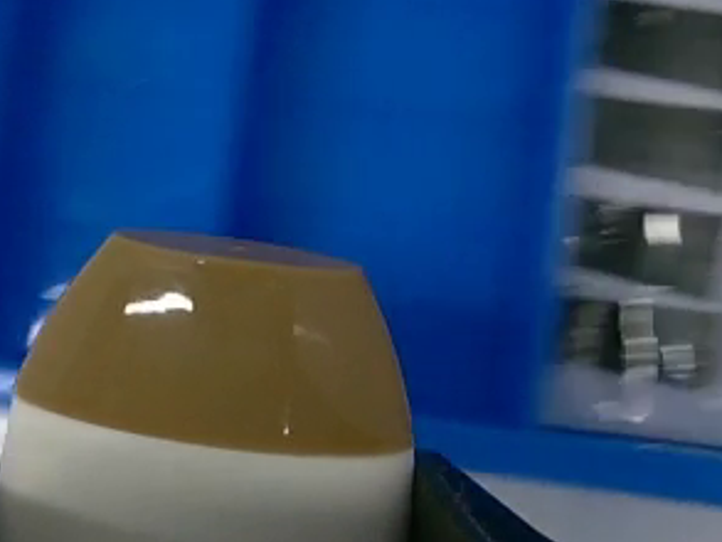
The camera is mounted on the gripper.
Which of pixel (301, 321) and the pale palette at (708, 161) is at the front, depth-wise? pixel (301, 321)
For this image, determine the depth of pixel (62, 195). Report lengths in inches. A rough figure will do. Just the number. 12
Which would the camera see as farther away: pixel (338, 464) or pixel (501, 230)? pixel (501, 230)
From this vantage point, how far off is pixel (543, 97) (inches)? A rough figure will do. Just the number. 12
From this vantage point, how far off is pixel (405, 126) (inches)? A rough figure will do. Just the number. 12
